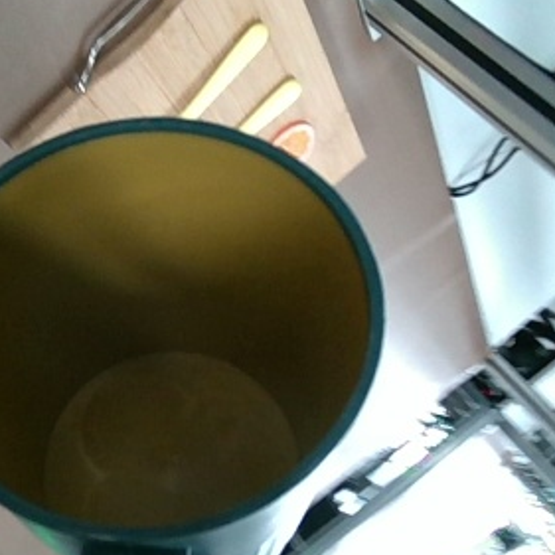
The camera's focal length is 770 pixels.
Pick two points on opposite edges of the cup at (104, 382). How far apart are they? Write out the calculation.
Real size ≈ 7.9 cm
Edge pixels: (12, 510), (274, 149)
Size in the image = √((274 - 12)² + (510 - 149)²) = 446 px
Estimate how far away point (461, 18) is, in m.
0.598
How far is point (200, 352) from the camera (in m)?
0.219
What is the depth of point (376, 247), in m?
1.012
